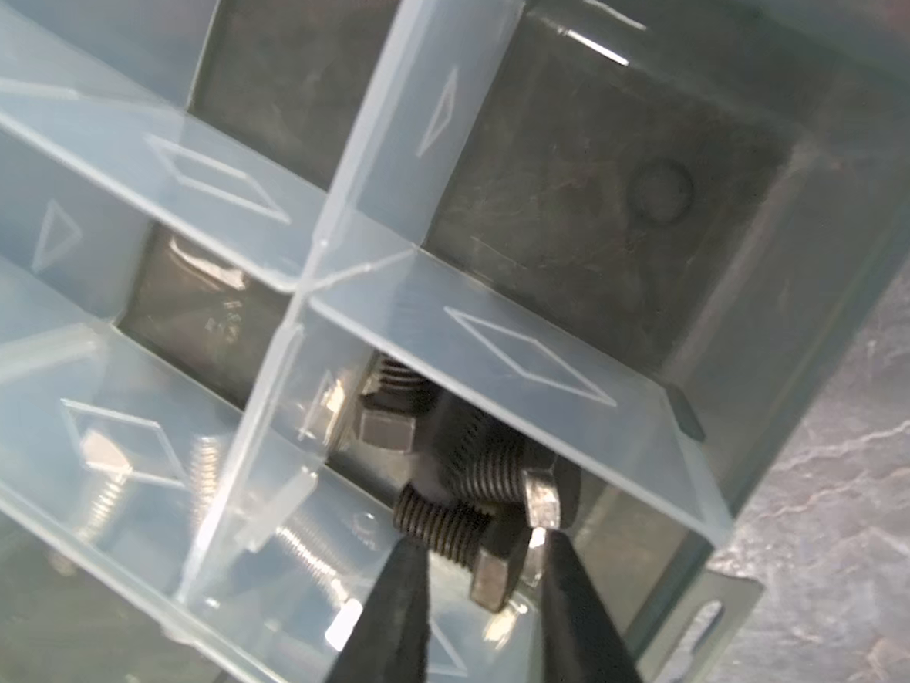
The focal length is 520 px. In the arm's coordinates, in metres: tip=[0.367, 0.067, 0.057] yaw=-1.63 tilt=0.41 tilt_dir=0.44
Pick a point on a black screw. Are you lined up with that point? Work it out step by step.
Black screw: at (492, 576)
Going straight down, the gripper lands at: (502, 499)
Gap right in the picture ≈ -0.001 m
Gap up in the picture ≈ -0.015 m
Picture right, in the arm's axes = (cos(yaw), sin(yaw)) = (cos(-1.63), sin(-1.63)) = (-0.059, -0.998)
Picture up, in the arm's axes = (-sin(yaw), cos(yaw)) = (0.998, -0.059)
Move = gap right × picture right + gap up × picture up = -0.001 × (-0.059, -0.998) + (-0.015) × (0.998, -0.059) = (-0.015, 0.002) m
Target = tip + move = (0.367, 0.067) + (-0.015, 0.002) = (0.352, 0.069) m
Length of the move = √((-0.015)² + 0.002²) = 0.015 m
Lined up (within 0.02 m)? 0.015 < 0.02, so yes
